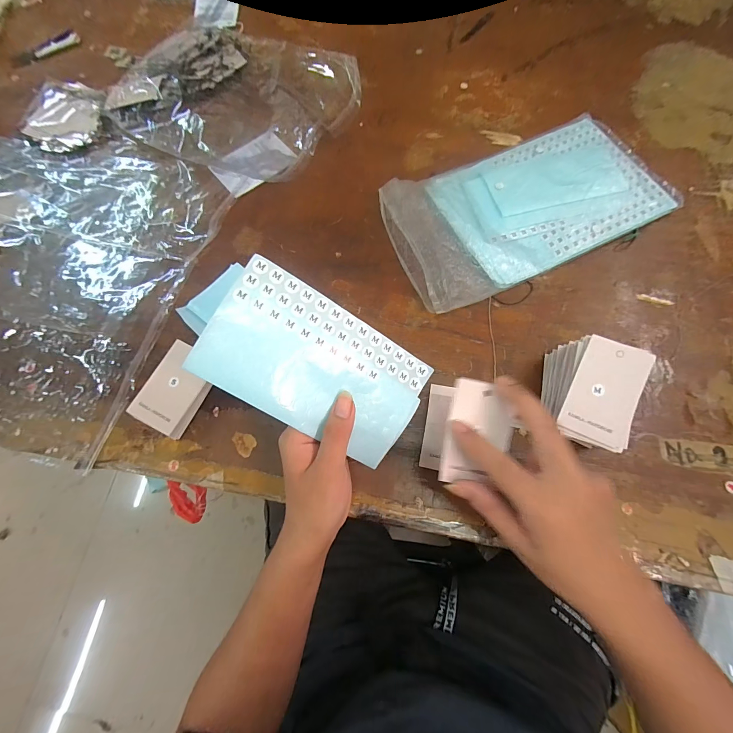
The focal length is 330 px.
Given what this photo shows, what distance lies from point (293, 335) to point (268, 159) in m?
0.326

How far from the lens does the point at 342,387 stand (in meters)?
0.243

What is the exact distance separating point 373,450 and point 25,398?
35.3 cm

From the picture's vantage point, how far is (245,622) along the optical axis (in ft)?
0.863

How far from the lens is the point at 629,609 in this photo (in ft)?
0.690

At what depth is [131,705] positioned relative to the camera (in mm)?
785

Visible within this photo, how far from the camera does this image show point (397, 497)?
0.292 meters

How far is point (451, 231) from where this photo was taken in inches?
13.75

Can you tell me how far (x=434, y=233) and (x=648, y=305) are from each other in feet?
0.765

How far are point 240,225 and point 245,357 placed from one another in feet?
0.817

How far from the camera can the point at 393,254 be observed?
372mm

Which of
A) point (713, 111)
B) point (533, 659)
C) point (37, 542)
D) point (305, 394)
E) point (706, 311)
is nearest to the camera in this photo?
point (305, 394)

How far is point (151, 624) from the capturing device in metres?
0.831

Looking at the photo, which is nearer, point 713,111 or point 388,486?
point 388,486

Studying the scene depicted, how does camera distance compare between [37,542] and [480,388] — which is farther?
[37,542]

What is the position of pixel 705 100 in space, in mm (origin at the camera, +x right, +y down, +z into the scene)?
(441, -346, 423)

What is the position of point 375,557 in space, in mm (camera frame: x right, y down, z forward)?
(12, 273, 465)

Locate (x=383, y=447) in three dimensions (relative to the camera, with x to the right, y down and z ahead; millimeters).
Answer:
(14, 65, 262)

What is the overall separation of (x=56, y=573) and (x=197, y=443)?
1.006 meters

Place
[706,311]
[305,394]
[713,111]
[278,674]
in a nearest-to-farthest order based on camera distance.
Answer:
[305,394], [278,674], [706,311], [713,111]

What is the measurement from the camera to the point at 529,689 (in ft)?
1.180

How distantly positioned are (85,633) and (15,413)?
0.933 meters
